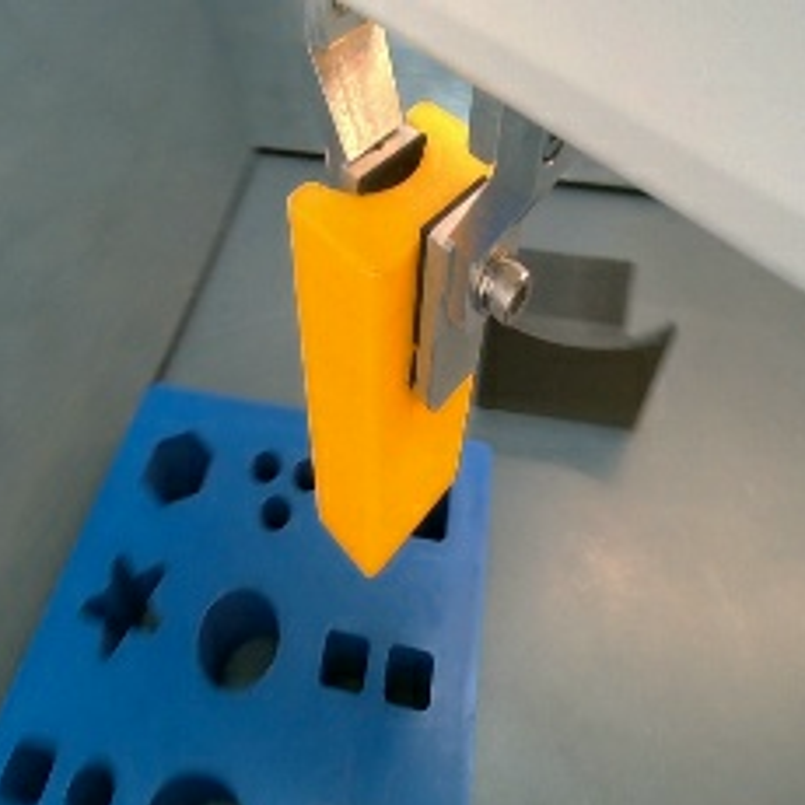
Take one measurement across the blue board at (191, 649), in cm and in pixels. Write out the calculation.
Real size ≈ 22.6 cm
Endpoints: (36, 640), (473, 668)
Apparent size = sqrt((473 - 36)^2 + (668 - 640)^2) = 438 px
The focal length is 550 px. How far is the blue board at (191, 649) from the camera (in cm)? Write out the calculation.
Depth = focal length * real size / apparent size = 550 * 22.6 / 438 = 28.4 cm
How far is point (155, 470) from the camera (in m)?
0.345
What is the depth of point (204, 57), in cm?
50.6
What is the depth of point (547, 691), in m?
0.317
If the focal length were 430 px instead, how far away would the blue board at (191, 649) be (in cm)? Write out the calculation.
Depth = focal length * real size / apparent size = 430 * 22.6 / 438 = 22.2 cm
